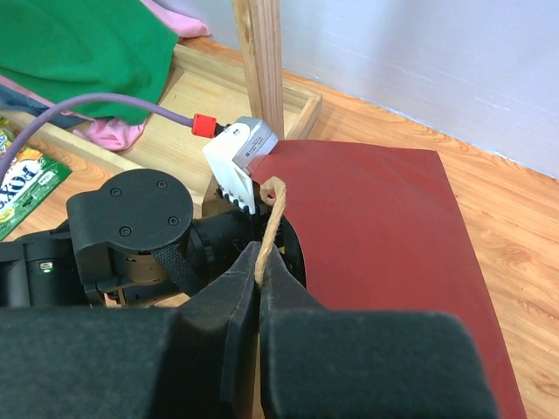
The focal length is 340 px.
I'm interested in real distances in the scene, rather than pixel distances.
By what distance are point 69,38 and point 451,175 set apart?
0.59 meters

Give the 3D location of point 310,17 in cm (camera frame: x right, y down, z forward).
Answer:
(4.8, -27.3, 48.6)

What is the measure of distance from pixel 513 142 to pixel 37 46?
671mm

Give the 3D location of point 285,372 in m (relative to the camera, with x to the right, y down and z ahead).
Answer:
(0.001, 0.015, 0.030)

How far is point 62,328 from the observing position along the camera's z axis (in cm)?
3.2

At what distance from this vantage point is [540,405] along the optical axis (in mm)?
382

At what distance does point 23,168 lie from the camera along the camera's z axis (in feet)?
1.67

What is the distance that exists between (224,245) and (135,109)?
16.06 inches

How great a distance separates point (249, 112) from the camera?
1.837 ft

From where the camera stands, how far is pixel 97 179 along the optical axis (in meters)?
0.53

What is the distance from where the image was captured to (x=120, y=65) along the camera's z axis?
52.9 cm

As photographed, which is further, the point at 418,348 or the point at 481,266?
the point at 481,266

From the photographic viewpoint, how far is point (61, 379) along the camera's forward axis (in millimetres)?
29

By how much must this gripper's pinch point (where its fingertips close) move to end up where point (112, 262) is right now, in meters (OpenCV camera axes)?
(-0.090, 0.013, 0.049)

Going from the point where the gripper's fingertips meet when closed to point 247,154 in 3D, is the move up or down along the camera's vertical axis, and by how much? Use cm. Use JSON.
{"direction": "up", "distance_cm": 6.1}

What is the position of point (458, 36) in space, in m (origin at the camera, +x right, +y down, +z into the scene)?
(0.214, -0.202, 0.397)

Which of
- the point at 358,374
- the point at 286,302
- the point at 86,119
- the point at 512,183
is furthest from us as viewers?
the point at 86,119

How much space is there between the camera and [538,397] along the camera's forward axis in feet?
1.26

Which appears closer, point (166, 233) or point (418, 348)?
point (418, 348)

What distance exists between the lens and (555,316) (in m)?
0.42

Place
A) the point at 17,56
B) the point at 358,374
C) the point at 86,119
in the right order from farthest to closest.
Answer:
the point at 86,119 → the point at 17,56 → the point at 358,374

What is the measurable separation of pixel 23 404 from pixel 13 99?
65.7 centimetres

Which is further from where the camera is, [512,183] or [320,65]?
[320,65]

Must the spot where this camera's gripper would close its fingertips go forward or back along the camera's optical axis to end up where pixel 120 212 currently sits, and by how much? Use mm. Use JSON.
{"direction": "forward", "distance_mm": 43}

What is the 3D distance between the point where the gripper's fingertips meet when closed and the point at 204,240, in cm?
8.9

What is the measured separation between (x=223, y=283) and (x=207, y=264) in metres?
0.14

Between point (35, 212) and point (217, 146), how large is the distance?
0.41 m
